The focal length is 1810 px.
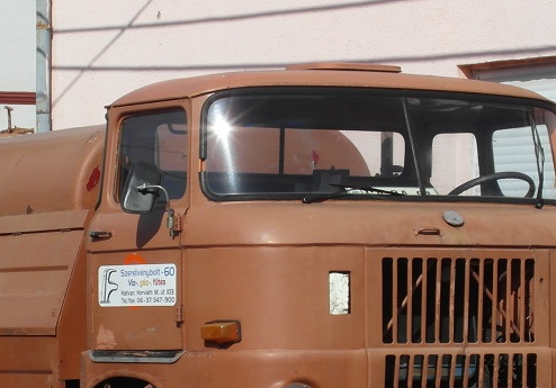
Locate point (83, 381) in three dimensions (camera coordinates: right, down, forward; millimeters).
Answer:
(-1029, 997, 9572)

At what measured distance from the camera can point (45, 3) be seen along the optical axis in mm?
15274

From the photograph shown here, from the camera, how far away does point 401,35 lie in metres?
12.4

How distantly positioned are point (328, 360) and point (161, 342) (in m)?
0.96

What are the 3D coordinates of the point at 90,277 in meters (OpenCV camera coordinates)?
(-1.00, 0.45, 9.69)

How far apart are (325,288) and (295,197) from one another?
58 centimetres

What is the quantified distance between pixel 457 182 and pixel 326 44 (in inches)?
143

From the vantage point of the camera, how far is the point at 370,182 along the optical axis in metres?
9.23

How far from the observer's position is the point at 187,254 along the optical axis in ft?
29.4

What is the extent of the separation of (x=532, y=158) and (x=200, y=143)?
1.92 m

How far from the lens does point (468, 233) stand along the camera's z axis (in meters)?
8.95

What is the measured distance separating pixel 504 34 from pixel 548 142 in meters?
2.04

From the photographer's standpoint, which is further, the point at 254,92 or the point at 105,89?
the point at 105,89

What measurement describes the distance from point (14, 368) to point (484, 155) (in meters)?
2.85

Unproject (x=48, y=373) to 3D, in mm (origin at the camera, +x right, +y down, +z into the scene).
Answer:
(-1244, 978, 9798)

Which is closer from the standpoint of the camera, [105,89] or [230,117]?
[230,117]

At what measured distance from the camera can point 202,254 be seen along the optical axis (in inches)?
349

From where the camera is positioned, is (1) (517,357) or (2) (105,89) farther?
(2) (105,89)

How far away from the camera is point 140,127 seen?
9642mm

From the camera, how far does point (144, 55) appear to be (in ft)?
47.2

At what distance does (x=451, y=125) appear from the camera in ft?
31.6
